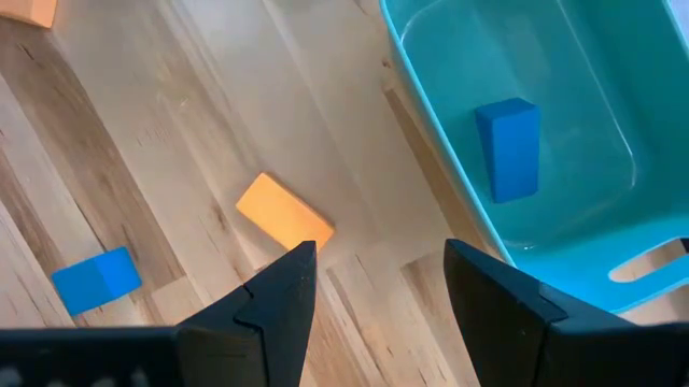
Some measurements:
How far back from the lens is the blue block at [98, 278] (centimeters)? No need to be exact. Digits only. 21
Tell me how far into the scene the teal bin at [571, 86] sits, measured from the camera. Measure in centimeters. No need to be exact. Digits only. 23
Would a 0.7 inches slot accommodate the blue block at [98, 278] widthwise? No.
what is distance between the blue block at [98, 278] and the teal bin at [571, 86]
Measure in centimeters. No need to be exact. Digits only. 33
